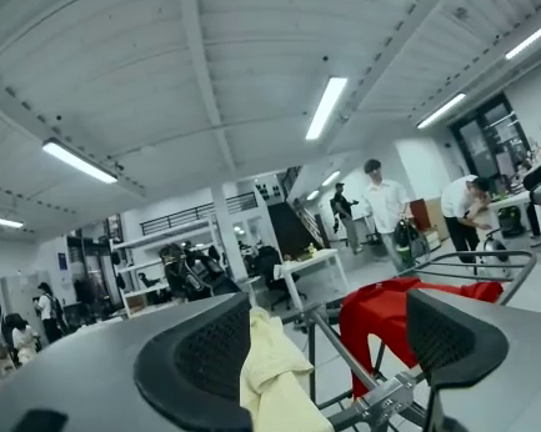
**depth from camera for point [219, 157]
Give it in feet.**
11.2 ft

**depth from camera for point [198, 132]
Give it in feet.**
7.9 ft

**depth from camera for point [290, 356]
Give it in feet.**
1.3 ft

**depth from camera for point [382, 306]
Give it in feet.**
1.5 ft

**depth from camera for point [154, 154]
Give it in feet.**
8.9 ft

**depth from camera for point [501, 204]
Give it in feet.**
3.0 ft

